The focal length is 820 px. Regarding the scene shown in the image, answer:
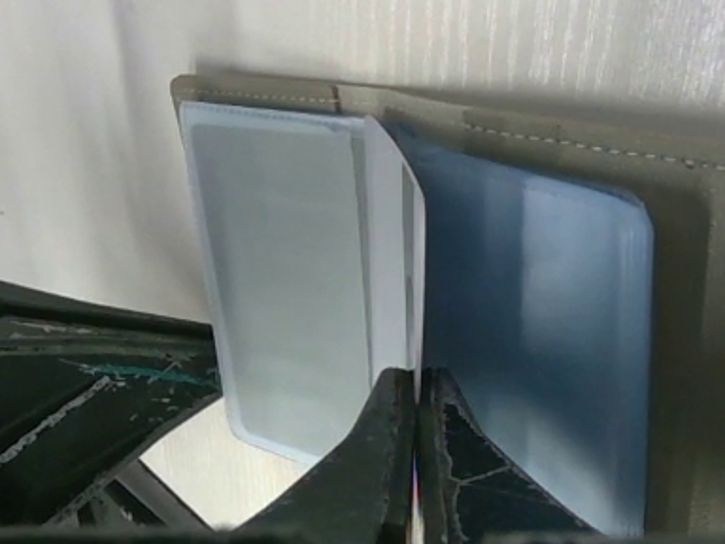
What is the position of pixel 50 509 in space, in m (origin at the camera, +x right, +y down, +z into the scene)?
(-0.081, 0.062, 0.219)

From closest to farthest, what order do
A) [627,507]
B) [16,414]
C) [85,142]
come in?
[627,507] < [16,414] < [85,142]

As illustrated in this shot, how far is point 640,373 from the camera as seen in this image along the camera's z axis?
0.124 m

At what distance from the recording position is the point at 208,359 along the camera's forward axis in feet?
0.747

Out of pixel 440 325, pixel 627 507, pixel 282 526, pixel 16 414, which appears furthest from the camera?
pixel 16 414

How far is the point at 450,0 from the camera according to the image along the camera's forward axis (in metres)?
0.142

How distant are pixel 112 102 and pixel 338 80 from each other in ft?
0.355

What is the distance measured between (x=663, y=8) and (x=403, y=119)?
2.17 inches

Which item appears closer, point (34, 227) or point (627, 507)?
point (627, 507)

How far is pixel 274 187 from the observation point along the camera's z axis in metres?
0.184

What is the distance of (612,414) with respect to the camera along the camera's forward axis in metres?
0.131

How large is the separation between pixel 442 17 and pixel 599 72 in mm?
34

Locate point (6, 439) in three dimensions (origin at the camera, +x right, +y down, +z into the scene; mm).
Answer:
(-89, 42, 212)

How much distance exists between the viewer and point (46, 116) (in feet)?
0.974

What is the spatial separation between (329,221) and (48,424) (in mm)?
98

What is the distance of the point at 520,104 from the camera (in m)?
0.138

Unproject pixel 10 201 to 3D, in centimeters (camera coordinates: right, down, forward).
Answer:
(-14.6, -3.0, 35.4)

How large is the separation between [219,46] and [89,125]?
0.288 ft

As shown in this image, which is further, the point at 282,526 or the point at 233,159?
the point at 233,159

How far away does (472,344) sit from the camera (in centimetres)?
15.1

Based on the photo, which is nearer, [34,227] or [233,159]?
[233,159]

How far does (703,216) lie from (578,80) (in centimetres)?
3.0

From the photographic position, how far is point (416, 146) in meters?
0.149
